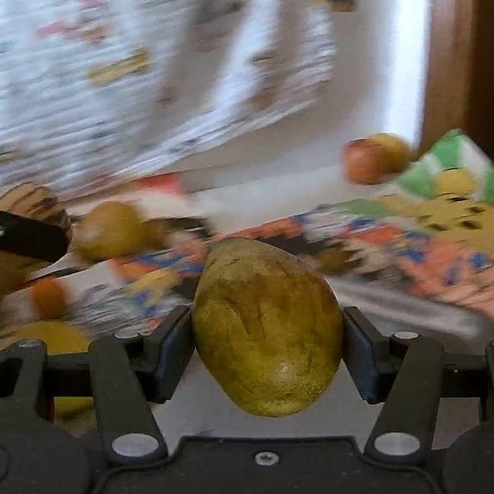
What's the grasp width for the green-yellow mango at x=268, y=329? 4.6 cm
